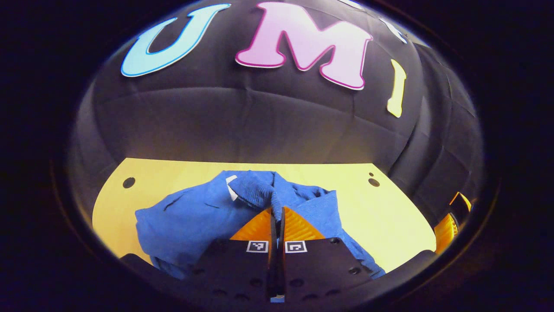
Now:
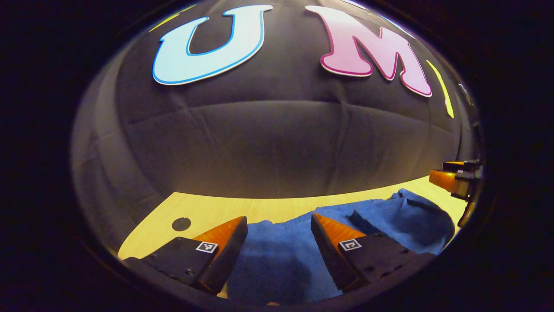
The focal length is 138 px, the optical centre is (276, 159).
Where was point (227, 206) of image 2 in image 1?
[160, 168]
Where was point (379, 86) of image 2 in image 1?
[289, 76]
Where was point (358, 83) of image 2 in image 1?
[268, 74]
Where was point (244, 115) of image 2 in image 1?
[175, 99]
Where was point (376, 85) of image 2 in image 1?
[286, 75]
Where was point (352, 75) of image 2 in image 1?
[260, 67]
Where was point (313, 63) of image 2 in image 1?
[232, 57]
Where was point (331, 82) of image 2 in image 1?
[241, 73]
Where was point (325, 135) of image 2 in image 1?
[230, 114]
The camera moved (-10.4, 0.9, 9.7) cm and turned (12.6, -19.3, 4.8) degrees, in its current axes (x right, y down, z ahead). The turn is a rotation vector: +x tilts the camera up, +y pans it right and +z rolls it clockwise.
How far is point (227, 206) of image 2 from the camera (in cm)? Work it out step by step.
In image 1: (160, 168)
Lens distortion: too large to triangulate
Depth ≈ 30.7 cm
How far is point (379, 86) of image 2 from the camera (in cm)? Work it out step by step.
In image 1: (289, 76)
Lens distortion: too large to triangulate
Depth ≈ 19.8 cm
